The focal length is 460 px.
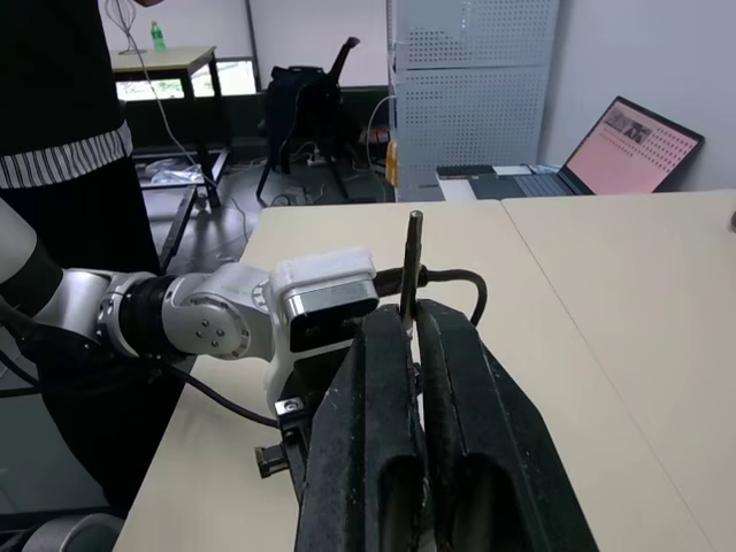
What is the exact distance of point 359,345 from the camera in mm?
80

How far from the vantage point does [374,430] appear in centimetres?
6.3

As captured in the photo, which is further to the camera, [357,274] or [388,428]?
[357,274]

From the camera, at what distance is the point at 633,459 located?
0.337 metres

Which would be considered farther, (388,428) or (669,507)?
(669,507)

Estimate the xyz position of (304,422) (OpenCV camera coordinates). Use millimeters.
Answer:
(-25, 63, 194)

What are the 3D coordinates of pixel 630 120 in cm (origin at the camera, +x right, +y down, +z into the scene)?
(61.7, -35.7, 102.5)

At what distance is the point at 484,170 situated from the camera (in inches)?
48.12

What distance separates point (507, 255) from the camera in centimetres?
60.3

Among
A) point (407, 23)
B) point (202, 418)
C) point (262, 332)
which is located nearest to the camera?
point (262, 332)

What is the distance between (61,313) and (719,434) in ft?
1.678

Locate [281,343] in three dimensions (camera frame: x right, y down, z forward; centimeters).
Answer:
(-3.6, 3.0, 20.1)

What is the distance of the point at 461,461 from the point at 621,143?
1.176m

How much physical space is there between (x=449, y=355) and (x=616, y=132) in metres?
1.196

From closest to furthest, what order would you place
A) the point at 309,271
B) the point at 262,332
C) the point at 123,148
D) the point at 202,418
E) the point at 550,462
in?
the point at 550,462, the point at 309,271, the point at 262,332, the point at 202,418, the point at 123,148

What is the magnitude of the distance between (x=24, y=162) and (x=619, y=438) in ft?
2.922

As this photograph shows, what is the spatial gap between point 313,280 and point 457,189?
100.7 centimetres

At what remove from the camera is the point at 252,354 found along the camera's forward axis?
0.300 meters

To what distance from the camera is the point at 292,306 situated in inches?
7.33

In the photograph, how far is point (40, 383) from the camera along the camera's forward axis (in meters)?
0.351

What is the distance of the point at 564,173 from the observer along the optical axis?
3.894 feet

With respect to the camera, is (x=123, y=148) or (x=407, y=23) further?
(x=407, y=23)

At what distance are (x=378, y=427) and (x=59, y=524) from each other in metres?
0.460
